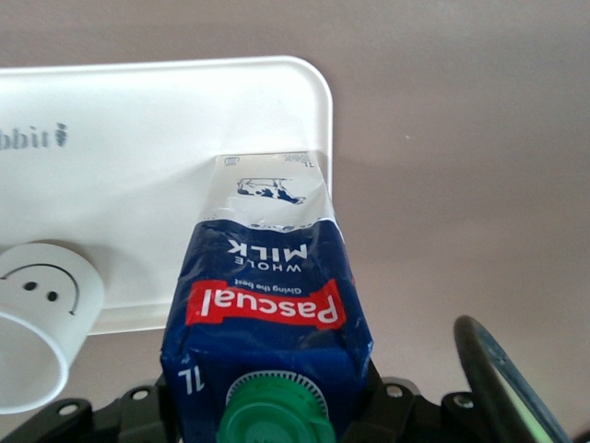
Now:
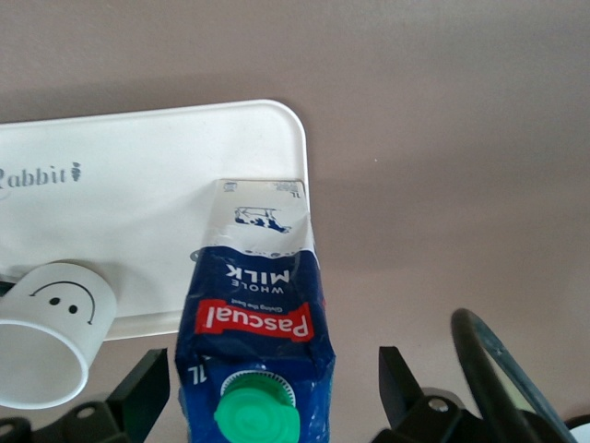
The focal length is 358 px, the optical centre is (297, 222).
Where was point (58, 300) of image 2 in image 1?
[34, 285]
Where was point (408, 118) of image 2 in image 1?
[448, 88]
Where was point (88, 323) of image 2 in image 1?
[70, 313]
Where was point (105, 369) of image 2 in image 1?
[89, 367]
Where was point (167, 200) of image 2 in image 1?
[167, 173]
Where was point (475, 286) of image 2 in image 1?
[503, 284]
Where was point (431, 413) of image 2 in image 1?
on the gripper
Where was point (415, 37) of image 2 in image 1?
out of view
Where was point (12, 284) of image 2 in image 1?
out of view
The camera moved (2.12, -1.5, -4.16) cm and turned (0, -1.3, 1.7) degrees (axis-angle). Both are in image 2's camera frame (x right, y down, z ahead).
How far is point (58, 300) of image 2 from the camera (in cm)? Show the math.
In image 1: (34, 285)
Lens distortion: small
With the camera's turn undone = (34, 285) rotated by (0, 1.3, -1.7) degrees = (48, 292)
Parallax in x = 48 − 58 = -10 px
Pixels from centre = 48 − 297 = -249 px
Depth = (focal length × move right − pixels from centre × move ahead) / parallax = (358 × 2.12 − (-249) × (-4.16)) / (-10) = (758.96 − 1035.84) / (-10) = -276.88 / (-10) = 27.7 cm
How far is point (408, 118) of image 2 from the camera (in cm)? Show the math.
In image 1: (448, 88)
Lens distortion: small
With the camera's turn undone = (448, 88) rotated by (0, 1.3, -1.7) degrees = (454, 82)
Parallax in x = 454 − 408 = 46 px
Pixels from centre = 454 − 297 = 157 px
Depth = (focal length × move right − pixels from centre × move ahead) / parallax = (358 × 2.12 − 157 × (-4.16)) / 46 = (758.96 − (-653.12)) / 46 = 1412.08 / 46 = 30.7 cm
